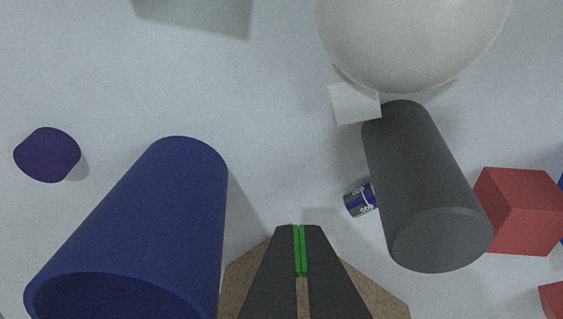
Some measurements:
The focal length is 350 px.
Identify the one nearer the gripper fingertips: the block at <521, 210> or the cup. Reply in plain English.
Go with the cup.

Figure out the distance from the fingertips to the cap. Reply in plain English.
127 mm.

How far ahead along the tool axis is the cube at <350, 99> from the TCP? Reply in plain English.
32 mm in the pointing direction.

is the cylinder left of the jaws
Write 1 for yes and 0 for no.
0

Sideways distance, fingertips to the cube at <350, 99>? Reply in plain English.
Roughly 21 mm to the right.

